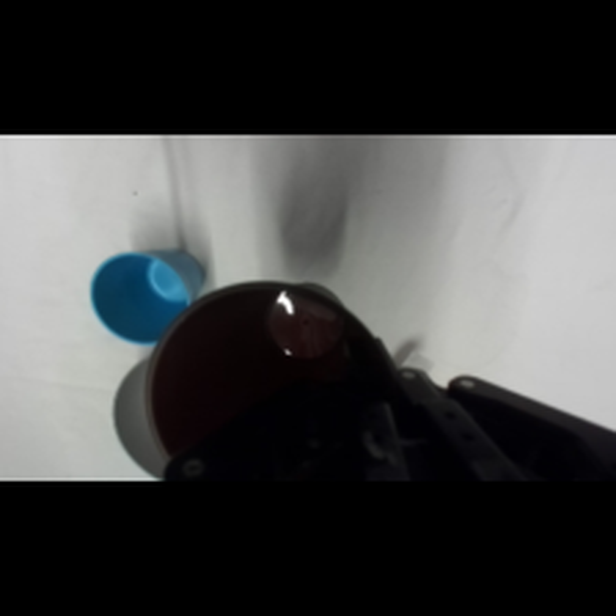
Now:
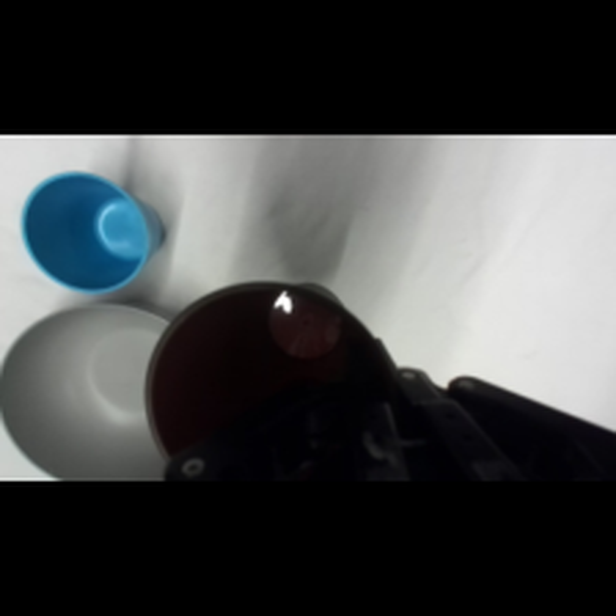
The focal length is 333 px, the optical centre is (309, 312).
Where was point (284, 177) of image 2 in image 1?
[291, 193]
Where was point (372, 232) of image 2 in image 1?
[389, 218]
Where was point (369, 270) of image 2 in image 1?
[396, 255]
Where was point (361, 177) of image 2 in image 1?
[364, 169]
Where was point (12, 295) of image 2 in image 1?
[107, 353]
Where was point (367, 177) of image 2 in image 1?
[369, 167]
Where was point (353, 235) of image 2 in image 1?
[370, 226]
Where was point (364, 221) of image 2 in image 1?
[378, 210]
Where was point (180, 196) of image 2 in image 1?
[207, 238]
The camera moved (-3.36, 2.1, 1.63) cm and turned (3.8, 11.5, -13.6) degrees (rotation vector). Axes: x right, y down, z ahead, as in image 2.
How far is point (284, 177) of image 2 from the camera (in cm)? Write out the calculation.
Same point in image 1: (291, 193)
Lens distortion: small
Corrected for the turn = (291, 193) rotated by (-3.8, -11.5, 13.6) degrees = (250, 206)
Parallax in x = 250 - 284 = -34 px
Pixels from centre = 250 - 309 = -59 px
Depth = (focal length * move right - pixels from centre * move ahead) / parallax = (333 * (-3.36) - (-59) * 1.63) / (-34) = (-1118.88 - (-96.17)) / (-34) = -1022.71 / (-34) = 30.1 cm
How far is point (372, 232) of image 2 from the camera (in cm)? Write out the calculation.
Same point in image 1: (389, 218)
Lens distortion: small
Corrected for the turn = (389, 218) rotated by (-3.8, -11.5, 13.6) degrees = (337, 257)
Parallax in x = 337 - 372 = -35 px
Pixels from centre = 337 - 309 = 28 px
Depth = (focal length * move right - pixels from centre * move ahead) / parallax = (333 * (-3.36) - 28 * 1.63) / (-35) = (-1118.88 - 45.64) / (-35) = -1164.52 / (-35) = 33.3 cm
